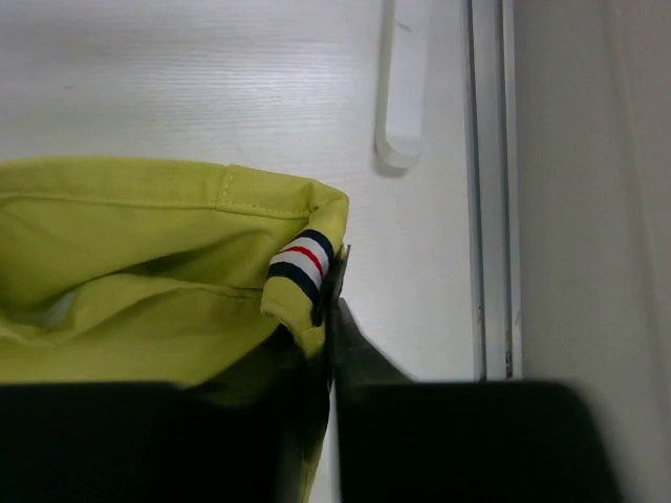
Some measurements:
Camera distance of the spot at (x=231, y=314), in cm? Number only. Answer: 19.5
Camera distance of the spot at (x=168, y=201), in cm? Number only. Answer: 18.3
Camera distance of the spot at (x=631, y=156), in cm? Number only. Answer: 30.6
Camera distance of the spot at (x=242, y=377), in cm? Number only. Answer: 7.9
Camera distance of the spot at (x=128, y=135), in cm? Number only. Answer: 28.0
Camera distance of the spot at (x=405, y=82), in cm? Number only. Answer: 31.8
